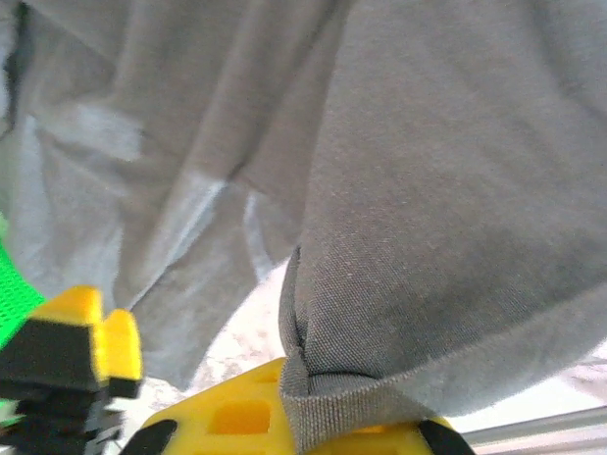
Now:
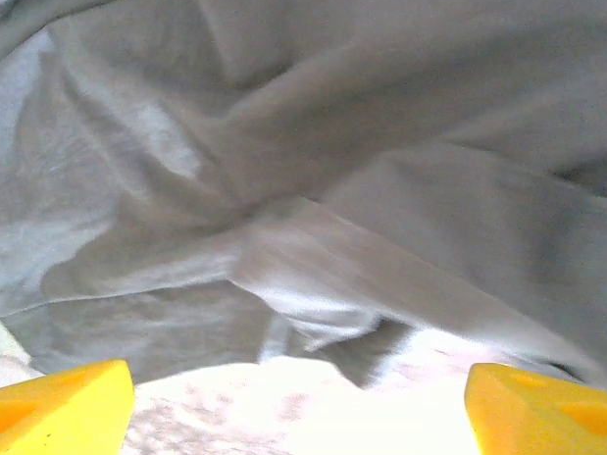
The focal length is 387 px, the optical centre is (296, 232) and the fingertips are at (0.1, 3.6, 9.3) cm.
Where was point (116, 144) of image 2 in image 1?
[92, 164]
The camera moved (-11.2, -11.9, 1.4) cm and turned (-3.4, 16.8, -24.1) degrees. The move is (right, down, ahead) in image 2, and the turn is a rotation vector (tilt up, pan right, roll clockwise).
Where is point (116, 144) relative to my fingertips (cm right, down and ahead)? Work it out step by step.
In image 1: (92, 164)
Lens distortion: small
Corrected for the turn = (92, 164) rotated by (3.4, -16.8, 24.1) degrees = (-20, -2)
Shift in y = -2 - 144 = -146 px
Pixels from centre = -2 - 232 = -234 px
Depth = (focal length × move down - pixels from centre × move ahead) / shift = (387 × (-11.9) - (-234) × 1.4) / (-146) = (-4605.3 - (-327.6)) / (-146) = -4277.7 / (-146) = 29.3 cm
Right of the camera ≈ -13.8 cm
Down from the camera ≈ -6.7 cm
From the fingertips = (right, down, depth) - fingertips = (-13.8, -6.7, 29.3) - (0.1, 3.6, 9.3) = (-13.9, -10.3, 20.0) cm
If I closed now, would that point be between the fingertips? no
